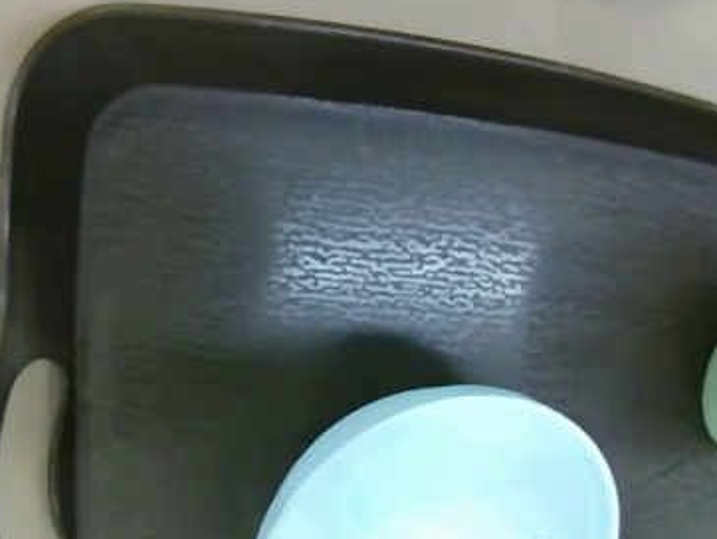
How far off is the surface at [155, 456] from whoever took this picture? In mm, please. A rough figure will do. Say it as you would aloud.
two hundred eighteen millimetres
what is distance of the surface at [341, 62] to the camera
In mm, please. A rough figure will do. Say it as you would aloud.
two hundred seven millimetres
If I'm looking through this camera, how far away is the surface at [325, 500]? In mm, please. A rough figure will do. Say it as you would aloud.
one hundred eighty millimetres
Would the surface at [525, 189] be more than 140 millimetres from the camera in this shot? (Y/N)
Y
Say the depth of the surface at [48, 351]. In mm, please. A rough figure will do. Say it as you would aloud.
one hundred ninety-six millimetres
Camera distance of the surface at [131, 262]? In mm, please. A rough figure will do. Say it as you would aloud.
two hundred five millimetres
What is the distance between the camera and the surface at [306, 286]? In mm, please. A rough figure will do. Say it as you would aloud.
two hundred twenty-four millimetres
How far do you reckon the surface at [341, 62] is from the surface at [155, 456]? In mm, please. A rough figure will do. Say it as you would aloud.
one hundred thirty-six millimetres
